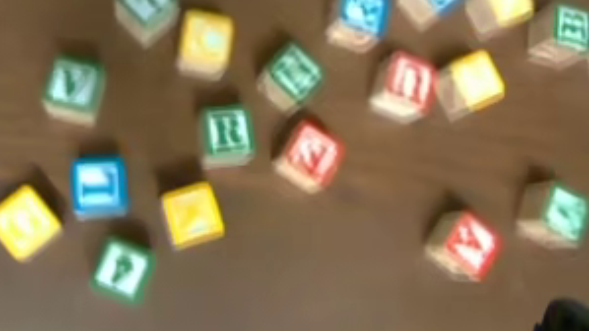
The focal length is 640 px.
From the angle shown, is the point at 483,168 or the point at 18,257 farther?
the point at 483,168

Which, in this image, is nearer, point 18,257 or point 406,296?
point 18,257

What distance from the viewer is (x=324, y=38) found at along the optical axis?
0.448 meters

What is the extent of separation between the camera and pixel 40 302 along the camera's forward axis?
373mm

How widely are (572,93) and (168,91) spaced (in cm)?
29.7

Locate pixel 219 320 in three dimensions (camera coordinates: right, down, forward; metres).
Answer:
(-0.048, 0.095, 0.401)

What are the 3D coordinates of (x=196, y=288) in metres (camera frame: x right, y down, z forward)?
(-0.062, 0.076, 0.400)

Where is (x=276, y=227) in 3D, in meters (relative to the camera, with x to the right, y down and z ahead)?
(-0.013, 0.039, 0.419)

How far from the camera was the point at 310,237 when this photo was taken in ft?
1.393

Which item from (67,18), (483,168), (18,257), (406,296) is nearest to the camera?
(18,257)

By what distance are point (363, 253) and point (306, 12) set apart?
16.8cm

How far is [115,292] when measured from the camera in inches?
15.10

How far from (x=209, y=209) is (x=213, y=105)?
0.254ft

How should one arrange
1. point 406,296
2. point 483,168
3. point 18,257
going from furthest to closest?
point 483,168
point 406,296
point 18,257

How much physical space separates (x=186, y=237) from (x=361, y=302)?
0.417ft

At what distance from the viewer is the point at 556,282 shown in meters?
0.468

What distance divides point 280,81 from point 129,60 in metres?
0.101

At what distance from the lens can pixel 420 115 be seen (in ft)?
1.506

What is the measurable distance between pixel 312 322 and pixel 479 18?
24.4 cm

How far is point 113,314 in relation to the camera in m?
0.384

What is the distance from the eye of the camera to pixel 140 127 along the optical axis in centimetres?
40.4

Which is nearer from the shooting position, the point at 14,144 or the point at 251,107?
the point at 14,144

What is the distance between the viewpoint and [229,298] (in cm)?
40.4
